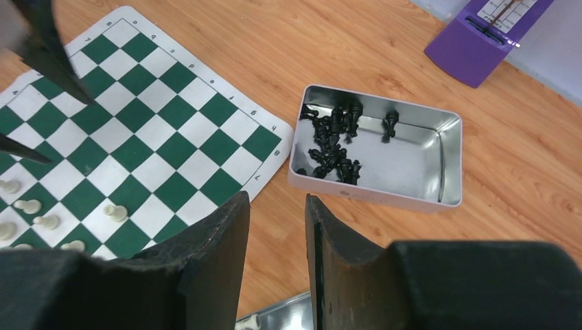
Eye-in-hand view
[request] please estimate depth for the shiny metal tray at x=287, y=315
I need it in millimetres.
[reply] I'd say 311 mm.
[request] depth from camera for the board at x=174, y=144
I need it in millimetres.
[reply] Close to 364 mm.
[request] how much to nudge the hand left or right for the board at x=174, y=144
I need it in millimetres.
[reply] Roughly 135 mm to the left for the board at x=174, y=144.
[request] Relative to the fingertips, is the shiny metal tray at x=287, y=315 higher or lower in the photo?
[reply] In the photo, the shiny metal tray at x=287, y=315 appears lower than the fingertips.
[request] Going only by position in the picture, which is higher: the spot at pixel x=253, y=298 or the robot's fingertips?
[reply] In the picture, the robot's fingertips appear higher than the spot at pixel x=253, y=298.
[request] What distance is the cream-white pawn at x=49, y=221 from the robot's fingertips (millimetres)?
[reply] Distance is 312 mm.
